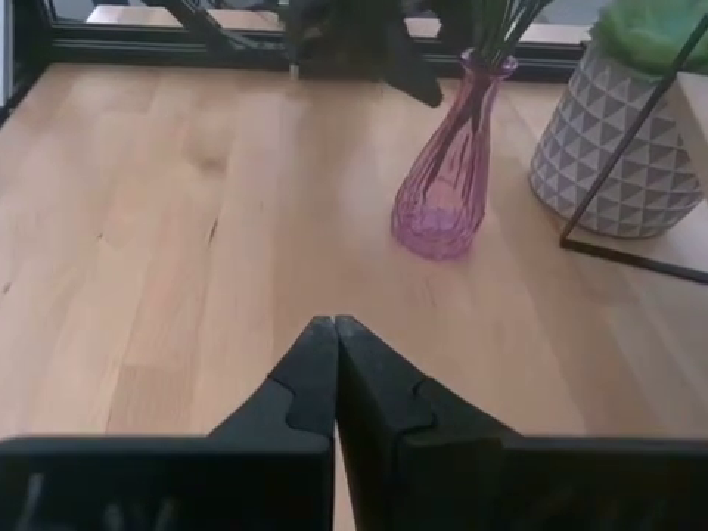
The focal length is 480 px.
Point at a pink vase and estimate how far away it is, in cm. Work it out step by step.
Location: (438, 213)
Endpoints: (427, 257), (476, 61)
Size in pixels = √((476 - 427)² + (257 - 61)²) = 202 px
Actual size ≈ 14.0 cm
Distance from the camera = focal length · actual size / size in pixels = 480 · 14.0 / 202 = 33.3 cm
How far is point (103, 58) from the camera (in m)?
0.566
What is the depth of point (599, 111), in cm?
34.8
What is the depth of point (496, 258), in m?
0.372
